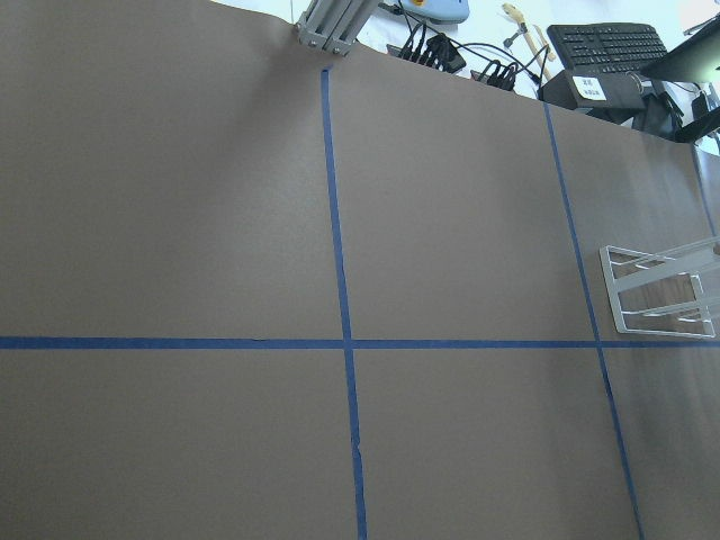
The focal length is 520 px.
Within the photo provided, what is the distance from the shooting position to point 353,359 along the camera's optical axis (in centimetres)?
54.4

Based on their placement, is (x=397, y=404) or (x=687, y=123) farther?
(x=687, y=123)

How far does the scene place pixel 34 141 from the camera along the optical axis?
463 mm

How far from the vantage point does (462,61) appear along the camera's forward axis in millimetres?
927

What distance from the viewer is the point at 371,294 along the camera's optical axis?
0.580m

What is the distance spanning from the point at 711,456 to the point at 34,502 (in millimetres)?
861

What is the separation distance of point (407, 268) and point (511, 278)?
162 mm

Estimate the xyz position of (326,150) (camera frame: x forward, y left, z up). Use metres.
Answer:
(0.613, 0.040, 0.144)

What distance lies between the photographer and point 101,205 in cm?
47.4

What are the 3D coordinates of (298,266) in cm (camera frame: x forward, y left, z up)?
(54.9, 6.5, 0.7)

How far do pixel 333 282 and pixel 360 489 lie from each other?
209 mm

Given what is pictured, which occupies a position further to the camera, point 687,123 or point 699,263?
point 687,123

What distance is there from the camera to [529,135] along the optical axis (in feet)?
2.640

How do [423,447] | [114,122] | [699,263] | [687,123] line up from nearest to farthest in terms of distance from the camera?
1. [114,122]
2. [423,447]
3. [699,263]
4. [687,123]

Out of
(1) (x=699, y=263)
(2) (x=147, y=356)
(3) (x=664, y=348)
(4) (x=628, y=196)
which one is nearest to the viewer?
(2) (x=147, y=356)

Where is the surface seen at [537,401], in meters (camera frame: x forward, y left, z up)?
(0.644, -0.217, -0.158)

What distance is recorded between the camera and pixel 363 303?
0.571m

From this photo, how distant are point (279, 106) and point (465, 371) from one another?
37.4cm

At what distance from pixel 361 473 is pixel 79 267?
0.320 m

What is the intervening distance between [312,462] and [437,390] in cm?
16.5

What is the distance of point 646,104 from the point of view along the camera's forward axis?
113.2 cm

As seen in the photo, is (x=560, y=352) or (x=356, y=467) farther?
(x=560, y=352)

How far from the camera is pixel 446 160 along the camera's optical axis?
0.702 m
